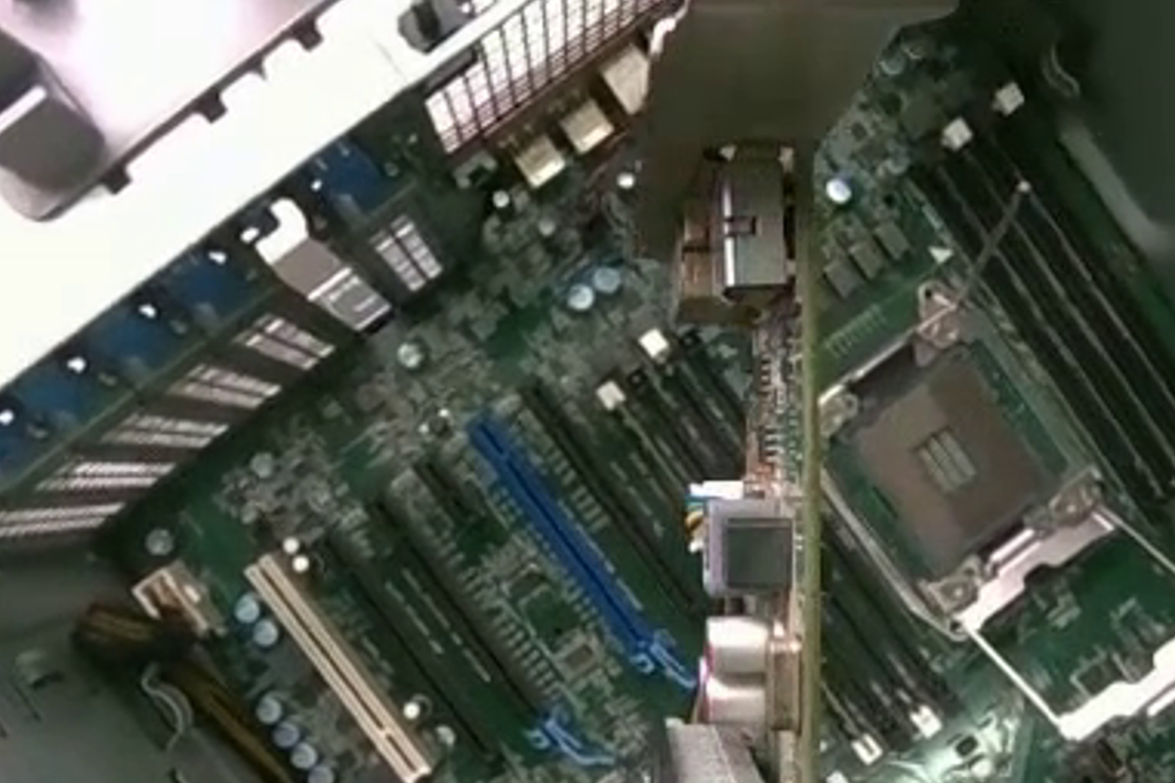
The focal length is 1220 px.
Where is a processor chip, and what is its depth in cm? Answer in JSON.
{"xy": [939, 445], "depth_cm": 39.9}
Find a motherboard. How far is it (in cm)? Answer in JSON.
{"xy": [439, 562], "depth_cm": 39.3}
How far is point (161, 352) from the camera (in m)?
0.28
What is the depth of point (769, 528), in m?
0.14
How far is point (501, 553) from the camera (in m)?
0.40
